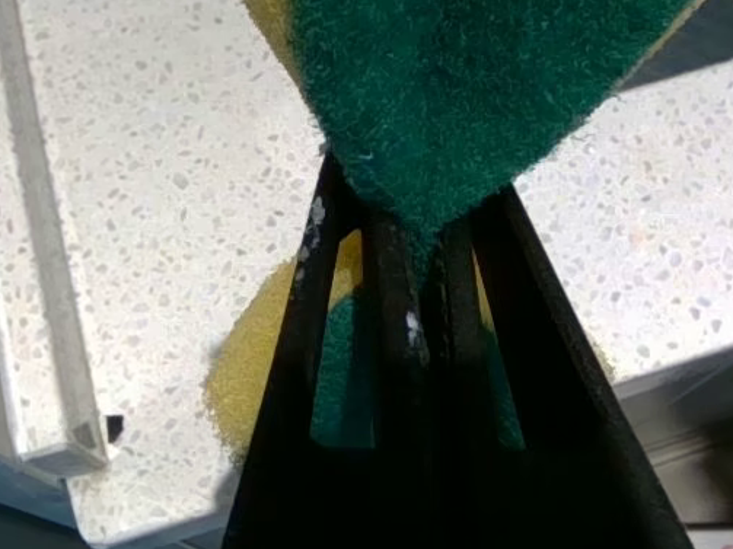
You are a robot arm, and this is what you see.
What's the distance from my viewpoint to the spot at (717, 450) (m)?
Roughly 1.091 metres.
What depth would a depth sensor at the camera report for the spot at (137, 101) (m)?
Roughly 0.347 metres.
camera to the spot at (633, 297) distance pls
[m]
Roughly 0.322 metres.
